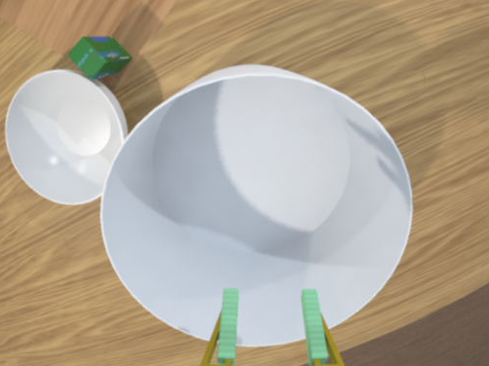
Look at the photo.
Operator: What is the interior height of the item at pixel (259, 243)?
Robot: 11 cm
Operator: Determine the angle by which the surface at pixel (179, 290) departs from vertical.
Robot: 1 deg
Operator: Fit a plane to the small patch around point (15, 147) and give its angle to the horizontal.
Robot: 84 deg
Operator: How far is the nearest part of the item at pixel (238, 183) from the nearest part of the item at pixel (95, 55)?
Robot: 5 cm
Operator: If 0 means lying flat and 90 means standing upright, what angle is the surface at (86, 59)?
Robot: 0 deg
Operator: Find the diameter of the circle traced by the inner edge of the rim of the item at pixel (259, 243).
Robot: 18 cm
